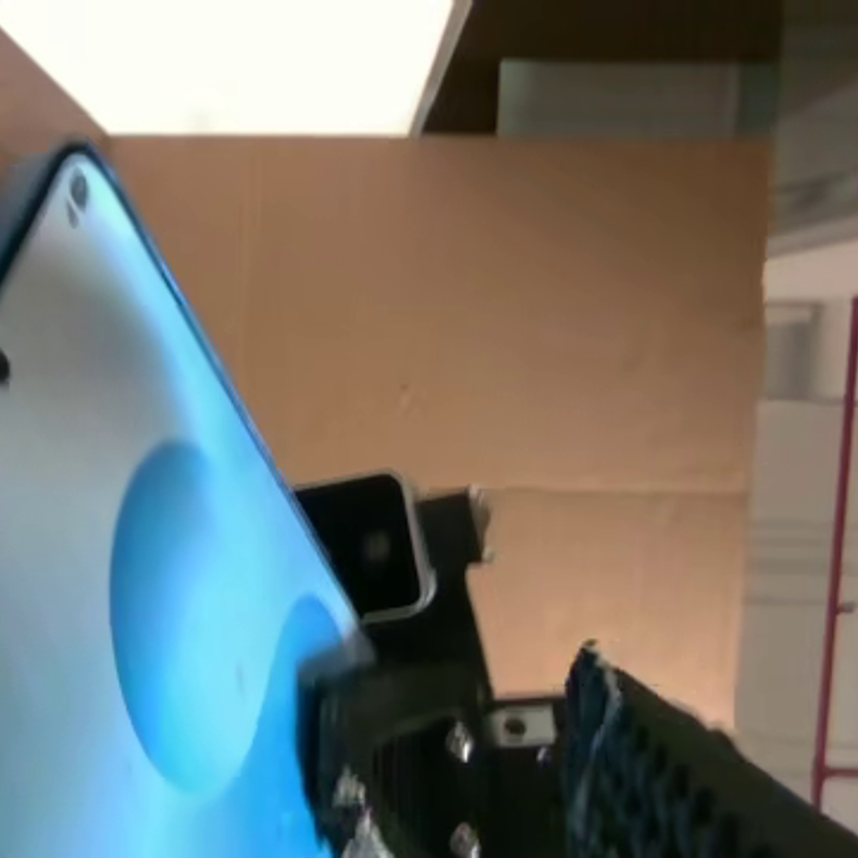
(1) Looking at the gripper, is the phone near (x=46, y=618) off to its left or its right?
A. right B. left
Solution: B. left
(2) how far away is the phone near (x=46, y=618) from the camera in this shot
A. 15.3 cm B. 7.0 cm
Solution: B. 7.0 cm
